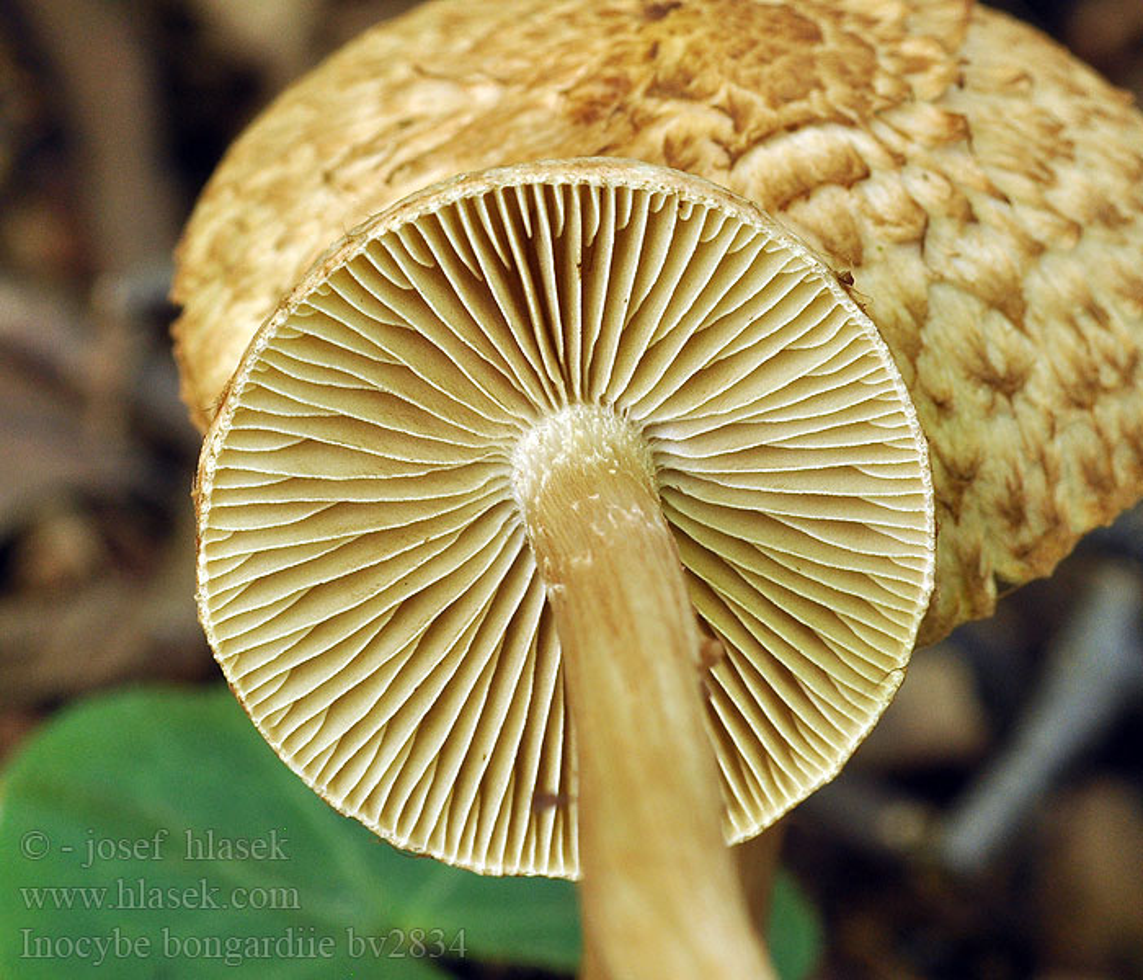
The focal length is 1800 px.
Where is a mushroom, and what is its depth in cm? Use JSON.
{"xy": [570, 539], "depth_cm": 9.3}
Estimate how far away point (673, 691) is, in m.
0.086
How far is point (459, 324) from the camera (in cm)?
9.4
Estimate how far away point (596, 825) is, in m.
0.084
